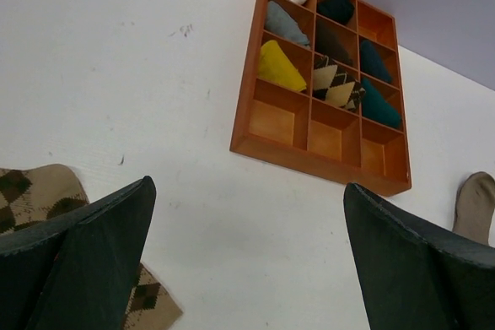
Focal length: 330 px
The gripper needs to line up with the tan-and-dark-brown argyle diamond-patterned sock at pixel [29, 197]; what side-to-side move does that take?
=> Maybe 21.4 cm to the left.
After a 10 cm push forward along its pointing axis, is the end effector still shy of the tan-and-dark-brown argyle diamond-patterned sock at pixel [29, 197]?
=> No
